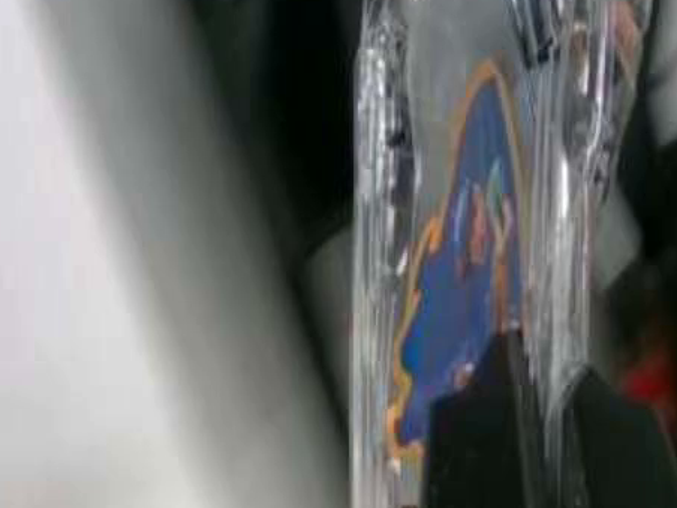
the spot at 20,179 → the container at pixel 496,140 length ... 76cm
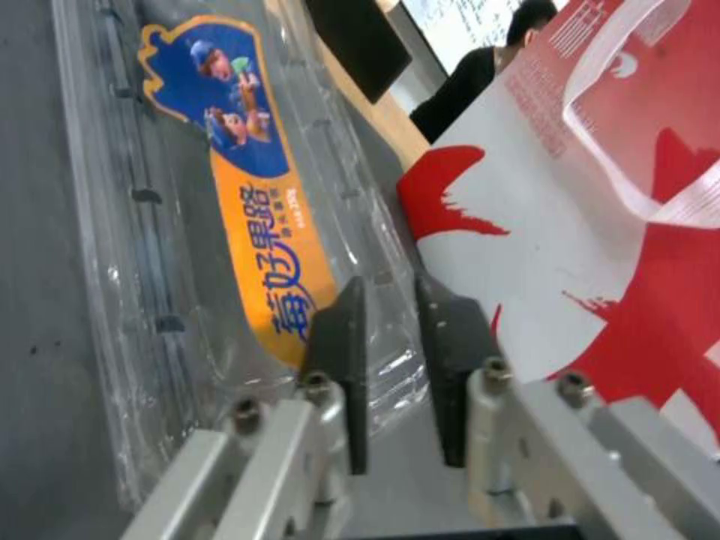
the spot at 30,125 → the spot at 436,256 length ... 31cm
